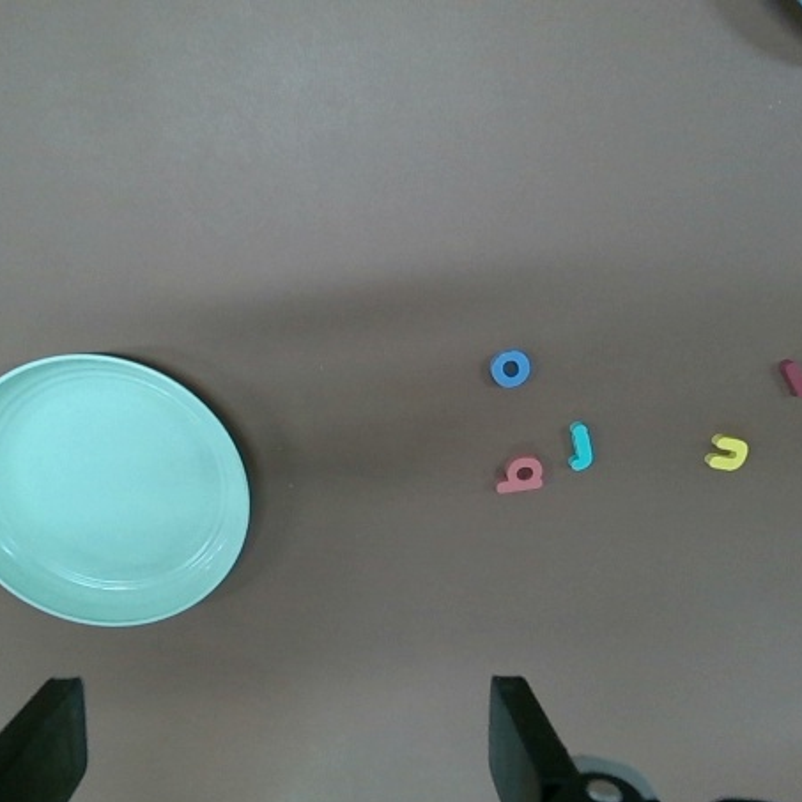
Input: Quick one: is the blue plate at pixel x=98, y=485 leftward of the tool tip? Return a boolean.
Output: true
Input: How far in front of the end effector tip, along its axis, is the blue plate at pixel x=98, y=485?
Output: 30.8 centimeters
